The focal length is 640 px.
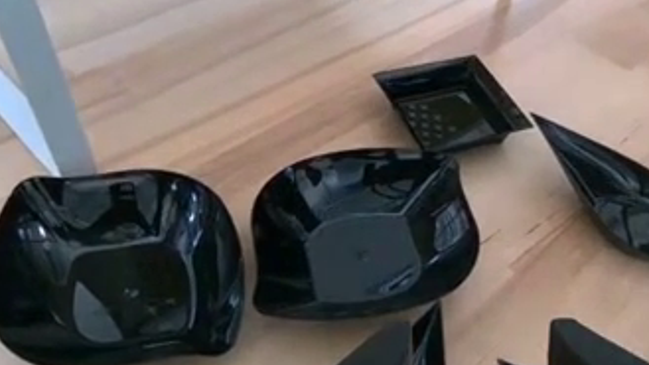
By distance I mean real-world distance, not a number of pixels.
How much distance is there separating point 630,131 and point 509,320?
0.512 ft

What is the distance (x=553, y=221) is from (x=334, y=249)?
4.41 inches

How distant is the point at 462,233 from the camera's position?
257 mm

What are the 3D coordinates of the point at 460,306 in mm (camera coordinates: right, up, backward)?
(57, -52, -261)

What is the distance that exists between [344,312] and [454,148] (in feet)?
0.392

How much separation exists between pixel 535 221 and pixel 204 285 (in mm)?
154

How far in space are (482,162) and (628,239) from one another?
0.272 feet

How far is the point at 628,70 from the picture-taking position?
1.257 feet

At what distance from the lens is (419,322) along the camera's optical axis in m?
0.231

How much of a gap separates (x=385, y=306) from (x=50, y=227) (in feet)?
0.436

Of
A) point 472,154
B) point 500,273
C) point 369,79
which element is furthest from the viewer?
point 369,79

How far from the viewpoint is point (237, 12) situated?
40.7cm

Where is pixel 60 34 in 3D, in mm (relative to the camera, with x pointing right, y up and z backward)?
(-142, 80, -385)

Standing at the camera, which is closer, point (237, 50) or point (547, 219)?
point (547, 219)

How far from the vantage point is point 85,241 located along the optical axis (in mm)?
266

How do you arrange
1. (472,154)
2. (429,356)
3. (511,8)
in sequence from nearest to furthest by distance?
(429,356)
(472,154)
(511,8)

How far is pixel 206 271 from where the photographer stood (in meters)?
0.251

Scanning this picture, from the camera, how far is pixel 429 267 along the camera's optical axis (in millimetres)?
252

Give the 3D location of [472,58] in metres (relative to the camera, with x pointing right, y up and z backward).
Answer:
(0.083, 0.069, -0.356)

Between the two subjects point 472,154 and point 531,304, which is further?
point 472,154

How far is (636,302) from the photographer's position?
0.263 metres

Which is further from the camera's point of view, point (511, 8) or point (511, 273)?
point (511, 8)

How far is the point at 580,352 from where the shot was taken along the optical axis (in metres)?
0.083
